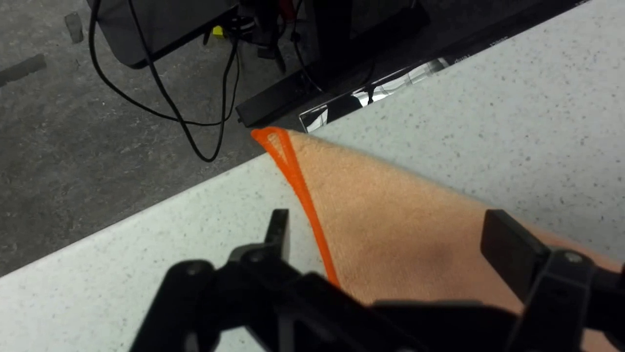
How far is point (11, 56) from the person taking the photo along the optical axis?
124.2 cm

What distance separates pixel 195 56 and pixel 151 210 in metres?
1.056

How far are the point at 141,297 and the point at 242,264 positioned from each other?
6.07 inches

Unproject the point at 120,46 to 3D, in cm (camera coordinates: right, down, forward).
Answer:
(-20.4, -13.8, 37.9)

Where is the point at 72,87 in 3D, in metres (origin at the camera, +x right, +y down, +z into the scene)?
(-0.822, -0.305, 1.219)

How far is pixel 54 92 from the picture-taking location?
4.016ft

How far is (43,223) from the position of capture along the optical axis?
1.199 m

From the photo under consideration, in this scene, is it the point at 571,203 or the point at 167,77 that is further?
the point at 167,77

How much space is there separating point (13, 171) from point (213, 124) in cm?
71.9

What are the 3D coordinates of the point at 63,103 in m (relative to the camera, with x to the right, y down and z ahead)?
(-0.854, -0.250, 1.220)

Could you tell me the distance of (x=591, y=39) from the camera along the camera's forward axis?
211 millimetres

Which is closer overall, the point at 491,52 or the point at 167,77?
the point at 491,52

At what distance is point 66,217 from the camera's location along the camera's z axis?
1.195 metres

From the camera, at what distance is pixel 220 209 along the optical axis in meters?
0.227

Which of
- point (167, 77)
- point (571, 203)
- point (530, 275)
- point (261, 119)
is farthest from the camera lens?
point (167, 77)

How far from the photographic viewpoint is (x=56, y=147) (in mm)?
1214

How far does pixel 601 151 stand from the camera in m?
0.210

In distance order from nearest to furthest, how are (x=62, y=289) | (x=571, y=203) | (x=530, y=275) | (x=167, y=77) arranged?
(x=530, y=275), (x=571, y=203), (x=62, y=289), (x=167, y=77)

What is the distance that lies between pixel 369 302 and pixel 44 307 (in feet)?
0.692

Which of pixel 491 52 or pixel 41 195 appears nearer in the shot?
pixel 491 52

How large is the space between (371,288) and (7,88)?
60.62 inches

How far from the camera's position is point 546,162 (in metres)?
0.212

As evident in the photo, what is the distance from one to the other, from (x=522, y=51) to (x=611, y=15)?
0.177 ft
